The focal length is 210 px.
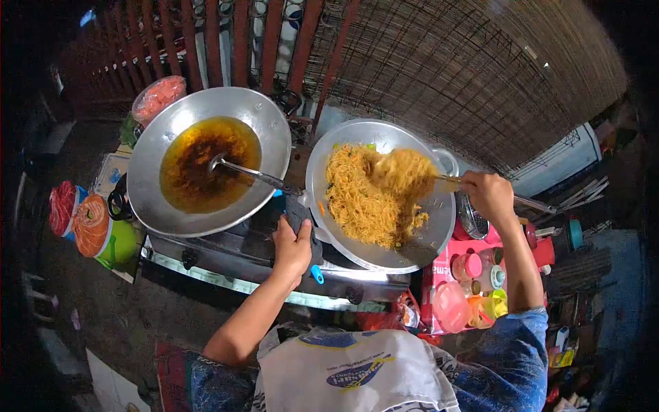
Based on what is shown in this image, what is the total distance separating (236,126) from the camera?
465 millimetres

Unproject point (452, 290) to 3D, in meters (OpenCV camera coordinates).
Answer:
(0.398, 0.263, 0.617)

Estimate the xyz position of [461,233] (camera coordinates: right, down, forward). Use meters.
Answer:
(0.497, 0.077, 0.743)

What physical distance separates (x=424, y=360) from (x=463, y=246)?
28.33 inches

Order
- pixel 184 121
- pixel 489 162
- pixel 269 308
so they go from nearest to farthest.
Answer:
1. pixel 269 308
2. pixel 184 121
3. pixel 489 162

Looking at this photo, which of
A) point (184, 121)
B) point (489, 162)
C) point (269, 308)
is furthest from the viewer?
point (489, 162)

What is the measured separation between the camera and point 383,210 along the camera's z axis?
422 millimetres

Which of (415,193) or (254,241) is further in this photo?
(254,241)

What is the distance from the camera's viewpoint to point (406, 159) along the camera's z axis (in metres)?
0.40

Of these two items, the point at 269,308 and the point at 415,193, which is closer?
the point at 269,308

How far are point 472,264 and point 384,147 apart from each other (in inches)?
19.70

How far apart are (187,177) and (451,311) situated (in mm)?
870

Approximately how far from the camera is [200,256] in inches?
17.76

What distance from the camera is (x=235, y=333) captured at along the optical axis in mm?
247

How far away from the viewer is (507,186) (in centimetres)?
26.6

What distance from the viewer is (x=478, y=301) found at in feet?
1.96

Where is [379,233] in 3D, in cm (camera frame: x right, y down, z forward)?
(9.0, 4.3, 45.2)

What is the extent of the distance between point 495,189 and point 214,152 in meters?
0.59

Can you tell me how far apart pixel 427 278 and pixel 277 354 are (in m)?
0.59

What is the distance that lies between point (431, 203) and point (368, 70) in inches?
35.69

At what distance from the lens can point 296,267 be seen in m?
0.29

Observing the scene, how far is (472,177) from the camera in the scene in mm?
309
